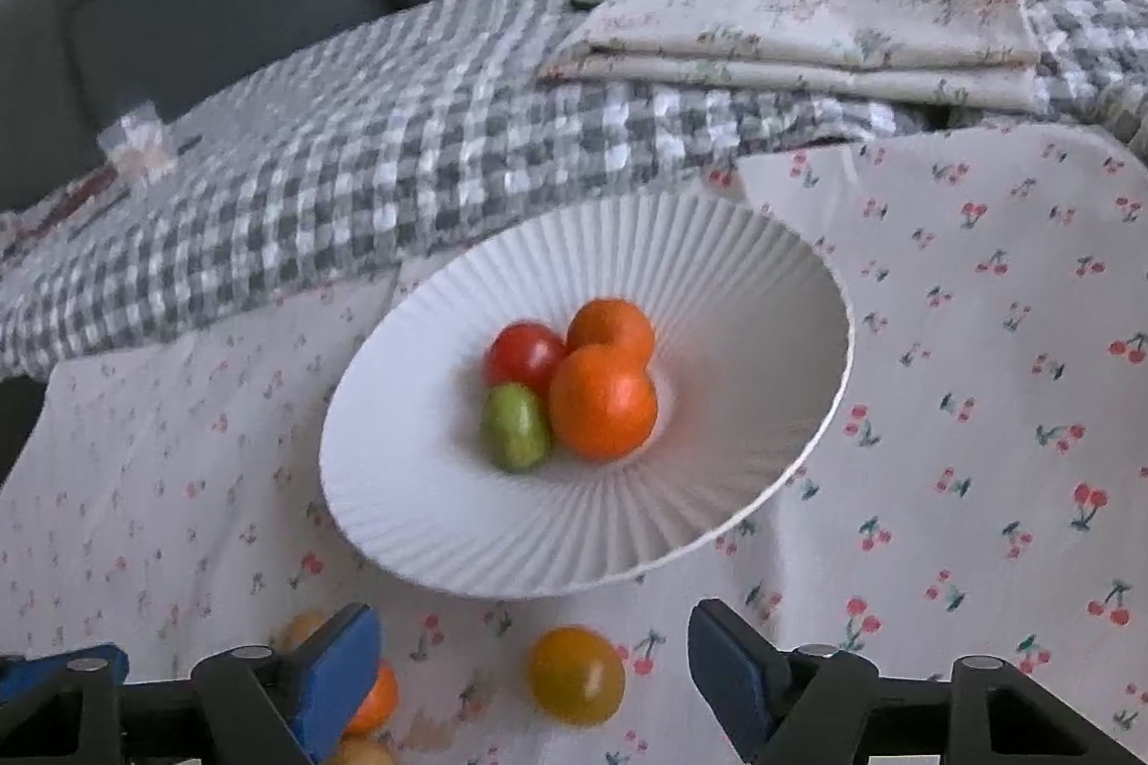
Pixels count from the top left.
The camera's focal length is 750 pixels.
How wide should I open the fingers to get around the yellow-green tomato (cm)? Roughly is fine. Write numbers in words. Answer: Three centimetres
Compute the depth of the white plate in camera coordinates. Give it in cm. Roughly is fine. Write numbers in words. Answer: Twenty-one centimetres
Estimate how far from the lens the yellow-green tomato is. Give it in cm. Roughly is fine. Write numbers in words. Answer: Twenty-one centimetres
